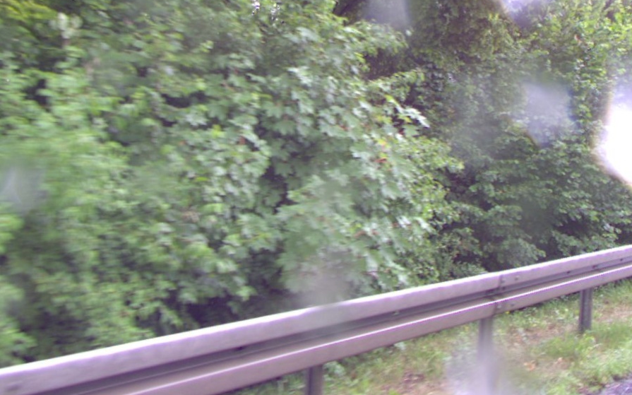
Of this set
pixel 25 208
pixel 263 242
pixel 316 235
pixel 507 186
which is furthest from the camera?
pixel 507 186

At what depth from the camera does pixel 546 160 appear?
384 inches

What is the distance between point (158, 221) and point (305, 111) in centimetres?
212

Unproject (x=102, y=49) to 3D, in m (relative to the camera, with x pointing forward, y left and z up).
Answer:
(5.72, 1.81, 1.22)

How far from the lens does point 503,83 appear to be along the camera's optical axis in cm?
1079

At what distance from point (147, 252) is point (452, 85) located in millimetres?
6121

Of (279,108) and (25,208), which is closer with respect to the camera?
(25,208)

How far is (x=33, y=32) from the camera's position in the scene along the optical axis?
5816 mm

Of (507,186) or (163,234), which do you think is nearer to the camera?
(163,234)

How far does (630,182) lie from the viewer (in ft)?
35.8

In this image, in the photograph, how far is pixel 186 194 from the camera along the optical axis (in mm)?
4450

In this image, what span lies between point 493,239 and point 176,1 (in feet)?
20.6

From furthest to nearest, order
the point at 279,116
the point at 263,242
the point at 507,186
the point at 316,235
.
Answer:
the point at 507,186 > the point at 279,116 > the point at 263,242 > the point at 316,235

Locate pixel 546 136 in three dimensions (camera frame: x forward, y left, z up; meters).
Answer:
(9.92, -2.94, 0.78)

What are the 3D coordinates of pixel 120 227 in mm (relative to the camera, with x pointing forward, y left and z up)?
(4184, 1196, -184)

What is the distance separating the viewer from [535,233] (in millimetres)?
10050

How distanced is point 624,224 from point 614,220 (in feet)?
3.10

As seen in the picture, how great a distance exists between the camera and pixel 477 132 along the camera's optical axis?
1019 centimetres

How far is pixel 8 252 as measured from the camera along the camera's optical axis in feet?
11.7

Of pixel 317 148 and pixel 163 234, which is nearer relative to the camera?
pixel 163 234

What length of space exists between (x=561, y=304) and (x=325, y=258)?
5.56 metres

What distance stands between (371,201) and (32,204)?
3159 mm

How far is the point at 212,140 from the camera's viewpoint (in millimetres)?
5233
